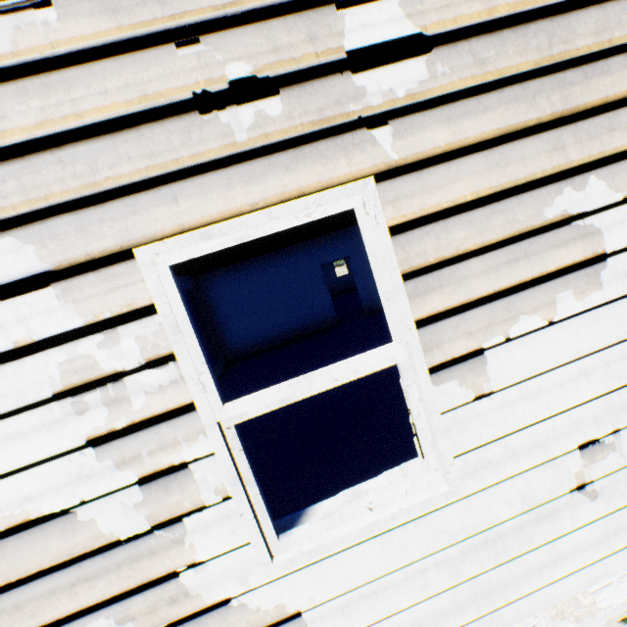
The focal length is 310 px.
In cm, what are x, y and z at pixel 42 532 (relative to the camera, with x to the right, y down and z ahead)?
(-114, 92, 132)

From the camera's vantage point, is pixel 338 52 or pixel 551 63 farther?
pixel 551 63

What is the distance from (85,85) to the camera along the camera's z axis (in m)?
1.18

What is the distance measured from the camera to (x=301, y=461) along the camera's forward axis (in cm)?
397

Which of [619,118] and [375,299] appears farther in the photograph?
[375,299]

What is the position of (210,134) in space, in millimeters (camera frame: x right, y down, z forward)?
(-415, -717, 1258)

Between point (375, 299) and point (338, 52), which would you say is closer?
point (338, 52)

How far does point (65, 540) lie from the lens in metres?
1.34

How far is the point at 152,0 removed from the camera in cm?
118

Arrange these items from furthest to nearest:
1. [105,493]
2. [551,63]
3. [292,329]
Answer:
[292,329]
[551,63]
[105,493]

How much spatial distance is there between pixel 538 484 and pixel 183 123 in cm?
241

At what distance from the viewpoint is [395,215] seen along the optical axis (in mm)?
1400

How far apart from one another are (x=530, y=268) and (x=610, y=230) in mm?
476

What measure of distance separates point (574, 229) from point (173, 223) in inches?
73.4

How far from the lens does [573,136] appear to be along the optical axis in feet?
4.88

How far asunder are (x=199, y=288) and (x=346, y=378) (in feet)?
33.9

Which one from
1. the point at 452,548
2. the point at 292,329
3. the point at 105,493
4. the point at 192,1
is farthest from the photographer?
the point at 292,329

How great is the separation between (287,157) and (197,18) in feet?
1.98

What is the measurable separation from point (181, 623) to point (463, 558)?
55.7 inches

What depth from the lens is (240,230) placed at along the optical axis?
4.26ft

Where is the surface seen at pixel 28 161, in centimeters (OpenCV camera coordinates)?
(-107, -57, 118)

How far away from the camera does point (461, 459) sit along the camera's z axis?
5.17ft

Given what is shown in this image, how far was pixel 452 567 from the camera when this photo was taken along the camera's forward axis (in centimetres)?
163
